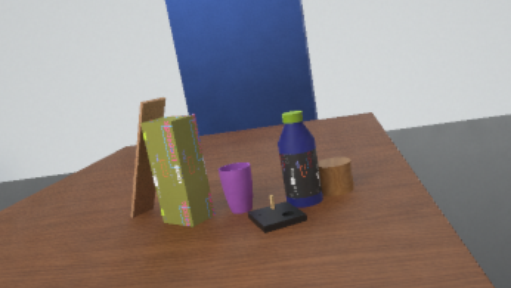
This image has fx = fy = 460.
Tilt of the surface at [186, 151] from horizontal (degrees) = 90
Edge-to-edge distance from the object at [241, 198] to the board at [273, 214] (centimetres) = 2.7
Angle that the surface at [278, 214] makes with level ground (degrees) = 4
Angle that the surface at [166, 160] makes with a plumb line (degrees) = 0
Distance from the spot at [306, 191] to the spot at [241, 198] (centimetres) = 10.0
